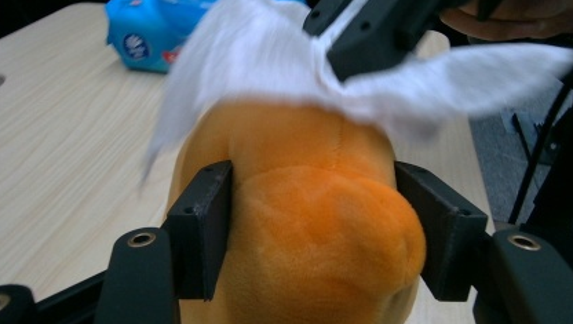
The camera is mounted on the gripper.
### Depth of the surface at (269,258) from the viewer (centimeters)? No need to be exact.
Around 7cm

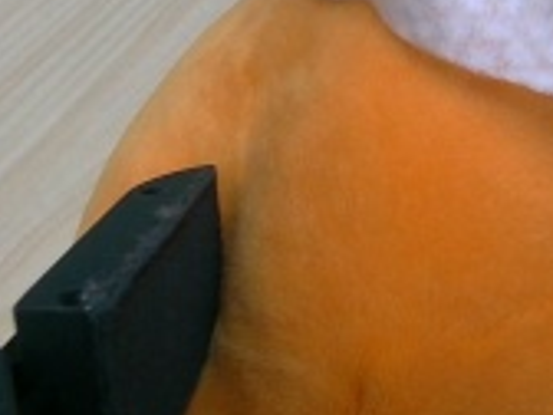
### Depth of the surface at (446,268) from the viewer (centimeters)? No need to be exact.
Around 8cm

